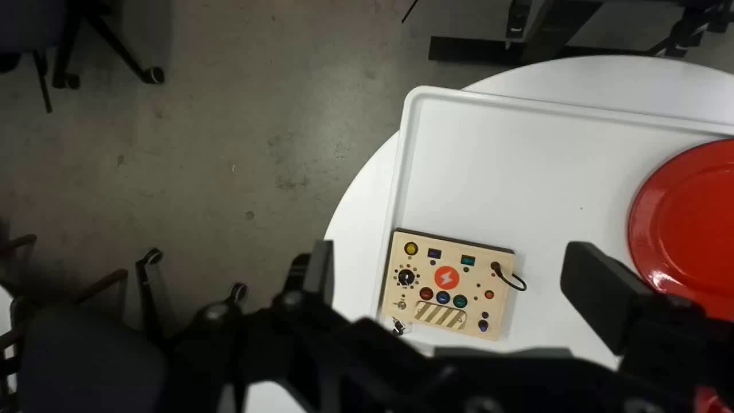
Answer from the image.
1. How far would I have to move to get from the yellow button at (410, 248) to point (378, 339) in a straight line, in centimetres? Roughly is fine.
63 centimetres
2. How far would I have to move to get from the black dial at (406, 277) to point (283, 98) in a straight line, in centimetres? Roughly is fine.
112 centimetres
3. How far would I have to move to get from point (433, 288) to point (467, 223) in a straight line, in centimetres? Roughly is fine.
12 centimetres
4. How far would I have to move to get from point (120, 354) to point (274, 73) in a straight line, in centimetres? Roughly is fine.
112 centimetres
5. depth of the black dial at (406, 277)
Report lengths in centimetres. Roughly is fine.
72 centimetres
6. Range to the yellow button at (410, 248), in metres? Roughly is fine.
0.71 metres
